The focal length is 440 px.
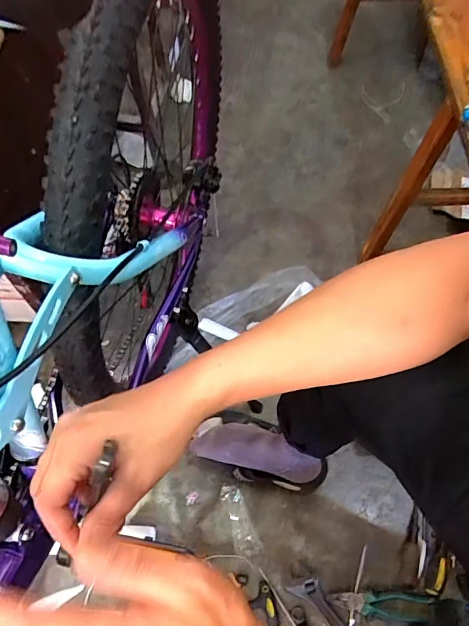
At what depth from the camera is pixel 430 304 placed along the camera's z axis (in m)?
0.329

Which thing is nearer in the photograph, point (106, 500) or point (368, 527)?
point (106, 500)

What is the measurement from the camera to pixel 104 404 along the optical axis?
0.308 metres

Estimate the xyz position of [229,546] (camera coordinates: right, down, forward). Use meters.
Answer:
(-0.010, 0.438, 0.749)

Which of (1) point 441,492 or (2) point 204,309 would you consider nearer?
(1) point 441,492

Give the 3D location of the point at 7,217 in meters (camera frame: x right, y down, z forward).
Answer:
(-0.335, -0.127, 0.746)

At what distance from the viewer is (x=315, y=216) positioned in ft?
3.910

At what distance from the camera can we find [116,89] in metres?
0.455

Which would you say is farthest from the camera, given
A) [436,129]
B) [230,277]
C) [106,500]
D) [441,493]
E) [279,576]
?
[230,277]

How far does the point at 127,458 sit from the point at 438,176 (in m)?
1.284

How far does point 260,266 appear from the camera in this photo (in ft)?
3.826

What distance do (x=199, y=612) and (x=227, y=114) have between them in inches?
56.34

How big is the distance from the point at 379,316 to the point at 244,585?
61.5 cm

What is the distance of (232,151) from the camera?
140.5 centimetres

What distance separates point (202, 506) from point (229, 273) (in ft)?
1.892

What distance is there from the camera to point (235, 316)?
1050 millimetres

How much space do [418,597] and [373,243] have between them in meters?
0.773

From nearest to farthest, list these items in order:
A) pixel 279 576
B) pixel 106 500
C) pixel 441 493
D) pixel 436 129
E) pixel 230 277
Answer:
pixel 106 500, pixel 441 493, pixel 279 576, pixel 436 129, pixel 230 277

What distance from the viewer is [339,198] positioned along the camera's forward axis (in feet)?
4.339

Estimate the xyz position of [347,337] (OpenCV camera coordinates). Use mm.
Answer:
(86, 21, 327)

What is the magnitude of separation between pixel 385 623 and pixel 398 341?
0.612 meters

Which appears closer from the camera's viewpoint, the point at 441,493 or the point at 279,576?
the point at 441,493

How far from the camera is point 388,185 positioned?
1.487 metres
